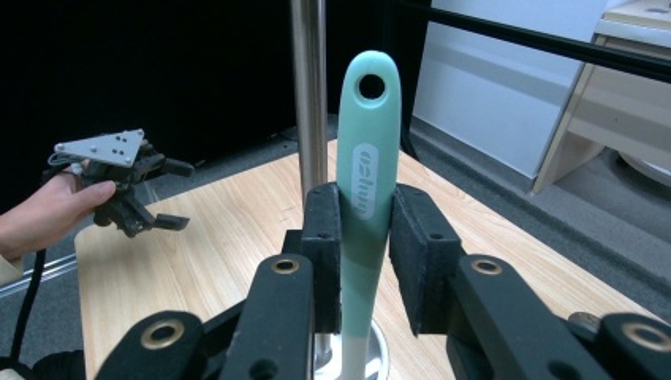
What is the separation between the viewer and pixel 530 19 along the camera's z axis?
126.0 cm

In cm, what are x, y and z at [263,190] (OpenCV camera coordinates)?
(-13.0, 0.2, 62.9)

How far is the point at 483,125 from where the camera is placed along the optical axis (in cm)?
160.4

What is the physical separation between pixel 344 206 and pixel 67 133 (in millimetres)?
1592

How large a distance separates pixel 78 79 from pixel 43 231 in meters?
1.127

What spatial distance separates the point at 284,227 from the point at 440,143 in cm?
149.5

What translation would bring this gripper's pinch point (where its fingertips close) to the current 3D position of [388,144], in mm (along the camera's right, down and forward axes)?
(6, -19, -19)

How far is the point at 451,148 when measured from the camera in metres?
1.799

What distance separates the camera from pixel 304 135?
0.216 m

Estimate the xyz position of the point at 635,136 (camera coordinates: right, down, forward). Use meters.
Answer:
(1.025, -0.180, 1.165)

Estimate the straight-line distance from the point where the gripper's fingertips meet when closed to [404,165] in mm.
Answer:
588

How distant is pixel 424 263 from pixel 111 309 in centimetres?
49.6

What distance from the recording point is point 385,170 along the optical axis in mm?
97

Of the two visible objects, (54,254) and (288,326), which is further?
(54,254)

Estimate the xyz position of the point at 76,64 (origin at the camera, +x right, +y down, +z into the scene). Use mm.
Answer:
(-918, -446, 1214)

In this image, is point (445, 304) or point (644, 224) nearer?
point (445, 304)

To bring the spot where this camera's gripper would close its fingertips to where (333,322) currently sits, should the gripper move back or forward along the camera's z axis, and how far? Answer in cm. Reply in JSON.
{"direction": "back", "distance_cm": 3.2}

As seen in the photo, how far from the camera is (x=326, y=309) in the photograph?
0.079m

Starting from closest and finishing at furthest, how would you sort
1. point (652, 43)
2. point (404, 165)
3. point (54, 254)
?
point (404, 165) → point (652, 43) → point (54, 254)

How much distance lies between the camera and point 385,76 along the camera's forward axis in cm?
8.8

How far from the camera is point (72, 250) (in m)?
1.322

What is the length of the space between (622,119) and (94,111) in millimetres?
1930

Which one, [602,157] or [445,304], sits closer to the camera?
[445,304]

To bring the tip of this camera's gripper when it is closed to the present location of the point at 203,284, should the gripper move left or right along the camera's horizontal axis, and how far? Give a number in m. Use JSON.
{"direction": "left", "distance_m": 0.189}

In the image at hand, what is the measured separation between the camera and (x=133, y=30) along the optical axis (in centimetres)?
127.0

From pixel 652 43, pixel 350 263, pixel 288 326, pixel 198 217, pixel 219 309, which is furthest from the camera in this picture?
pixel 652 43

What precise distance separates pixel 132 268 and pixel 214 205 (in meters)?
0.160
